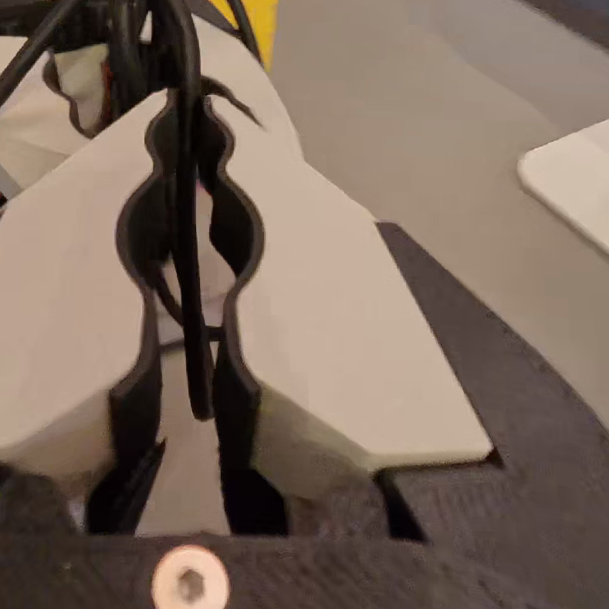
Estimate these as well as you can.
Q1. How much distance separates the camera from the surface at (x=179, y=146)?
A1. Roughly 12.3 cm.

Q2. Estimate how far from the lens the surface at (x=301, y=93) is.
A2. Roughly 51.5 cm.

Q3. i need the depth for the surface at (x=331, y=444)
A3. Roughly 7.2 cm.

